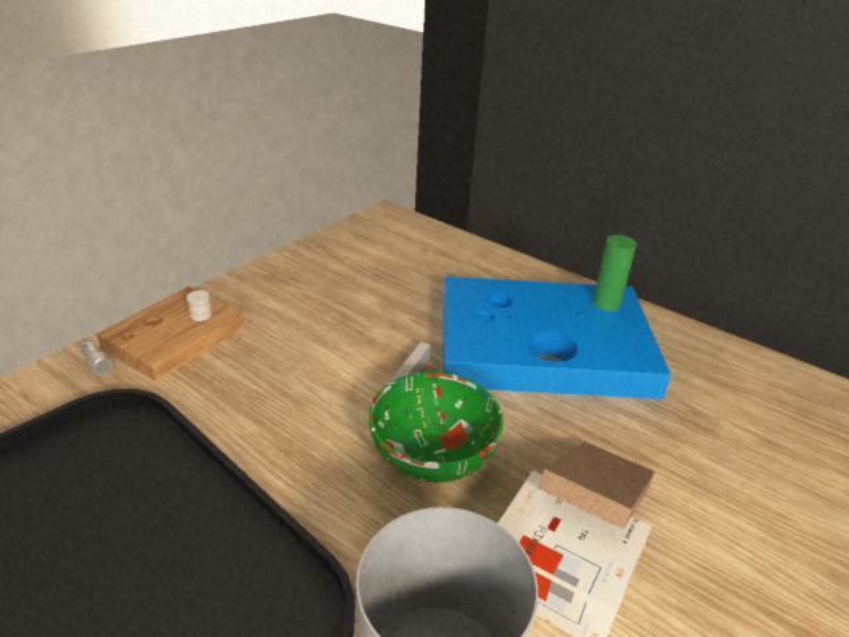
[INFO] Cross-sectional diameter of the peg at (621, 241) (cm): 2.7 cm
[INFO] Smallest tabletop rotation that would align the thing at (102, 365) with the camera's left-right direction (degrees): 47°
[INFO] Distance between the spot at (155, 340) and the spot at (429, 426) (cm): 26.1 cm
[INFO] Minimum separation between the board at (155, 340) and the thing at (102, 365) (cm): 0.6 cm
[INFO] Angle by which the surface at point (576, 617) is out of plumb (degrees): 0°
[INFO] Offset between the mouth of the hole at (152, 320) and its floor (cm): 0.6 cm
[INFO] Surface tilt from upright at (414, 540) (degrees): 1°
